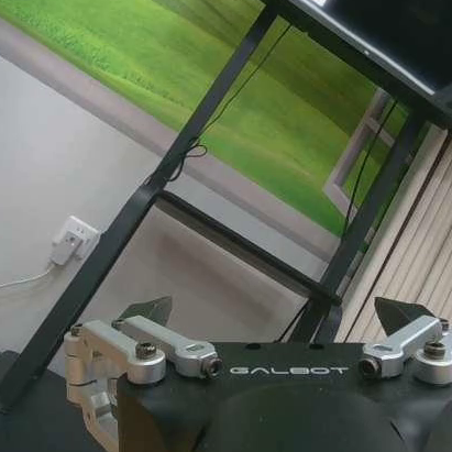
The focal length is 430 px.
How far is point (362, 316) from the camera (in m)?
1.147
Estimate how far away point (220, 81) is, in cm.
111.2
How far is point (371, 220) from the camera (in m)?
1.167
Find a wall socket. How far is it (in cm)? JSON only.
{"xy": [76, 239], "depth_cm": 108.3}
